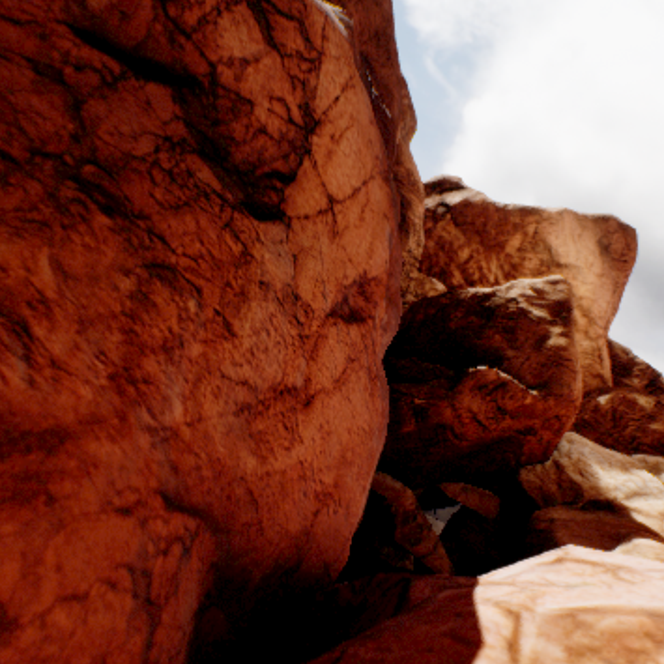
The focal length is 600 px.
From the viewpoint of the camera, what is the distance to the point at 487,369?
2790 cm

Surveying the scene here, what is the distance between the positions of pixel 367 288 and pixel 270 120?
14.4ft

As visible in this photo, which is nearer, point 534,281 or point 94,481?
point 94,481

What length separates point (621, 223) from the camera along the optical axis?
168ft

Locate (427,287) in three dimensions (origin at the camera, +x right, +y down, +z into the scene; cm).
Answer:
(652, -297, 4141)

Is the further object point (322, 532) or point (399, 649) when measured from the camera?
point (322, 532)

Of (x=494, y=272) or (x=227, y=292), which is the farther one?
(x=494, y=272)

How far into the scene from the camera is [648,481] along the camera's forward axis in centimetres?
3155

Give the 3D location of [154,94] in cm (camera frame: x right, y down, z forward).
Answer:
(-311, -412, 1070)

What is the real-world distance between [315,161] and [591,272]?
38211 mm

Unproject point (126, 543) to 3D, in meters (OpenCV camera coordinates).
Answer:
(-2.25, 2.32, 6.38)

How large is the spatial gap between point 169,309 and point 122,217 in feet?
4.39

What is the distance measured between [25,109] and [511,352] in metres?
26.0

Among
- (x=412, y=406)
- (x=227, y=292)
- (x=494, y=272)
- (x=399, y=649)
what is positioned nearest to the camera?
(x=399, y=649)

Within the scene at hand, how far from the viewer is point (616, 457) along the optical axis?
111ft

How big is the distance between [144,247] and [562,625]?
7313mm

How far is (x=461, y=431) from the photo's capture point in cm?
2828

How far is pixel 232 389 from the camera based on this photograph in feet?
30.6

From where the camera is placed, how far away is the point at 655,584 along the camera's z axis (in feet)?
27.7

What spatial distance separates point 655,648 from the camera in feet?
22.3

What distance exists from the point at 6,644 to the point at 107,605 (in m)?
1.13

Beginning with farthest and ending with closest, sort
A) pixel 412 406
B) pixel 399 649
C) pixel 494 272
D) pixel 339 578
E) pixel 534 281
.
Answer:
pixel 494 272 > pixel 534 281 > pixel 412 406 > pixel 339 578 > pixel 399 649

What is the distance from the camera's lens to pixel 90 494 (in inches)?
233
